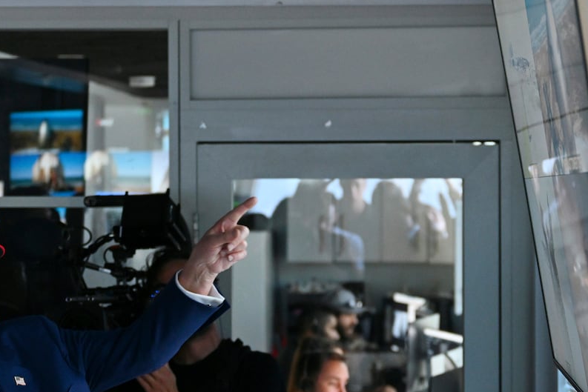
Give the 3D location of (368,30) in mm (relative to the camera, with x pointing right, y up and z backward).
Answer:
(270, 596, -3362)

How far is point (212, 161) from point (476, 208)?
958mm

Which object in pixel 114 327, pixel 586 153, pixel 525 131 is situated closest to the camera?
pixel 586 153

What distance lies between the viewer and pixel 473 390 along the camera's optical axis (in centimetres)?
329

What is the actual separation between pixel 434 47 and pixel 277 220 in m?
0.84

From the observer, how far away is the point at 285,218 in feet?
11.1

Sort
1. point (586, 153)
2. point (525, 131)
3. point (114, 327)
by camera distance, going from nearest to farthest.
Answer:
point (586, 153)
point (525, 131)
point (114, 327)

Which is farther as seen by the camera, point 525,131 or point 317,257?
point 317,257

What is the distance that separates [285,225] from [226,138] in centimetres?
38

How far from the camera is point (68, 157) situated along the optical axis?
11.6 feet

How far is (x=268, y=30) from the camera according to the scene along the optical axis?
3405 millimetres

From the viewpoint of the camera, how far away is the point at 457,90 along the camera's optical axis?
3301 millimetres

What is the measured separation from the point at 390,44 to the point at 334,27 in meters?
0.21

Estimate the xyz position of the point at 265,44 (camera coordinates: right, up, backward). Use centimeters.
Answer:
(-10, 55, -341)

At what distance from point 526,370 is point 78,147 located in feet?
5.94

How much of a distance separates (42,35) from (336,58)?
108 centimetres

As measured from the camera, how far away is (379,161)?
10.9 feet

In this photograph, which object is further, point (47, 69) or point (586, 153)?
point (47, 69)

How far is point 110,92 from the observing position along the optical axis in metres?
3.52

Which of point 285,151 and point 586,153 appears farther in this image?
point 285,151

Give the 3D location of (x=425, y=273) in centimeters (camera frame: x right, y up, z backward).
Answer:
(47, -28, -334)

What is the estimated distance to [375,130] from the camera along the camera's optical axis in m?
3.33

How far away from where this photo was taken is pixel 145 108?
11.4 feet
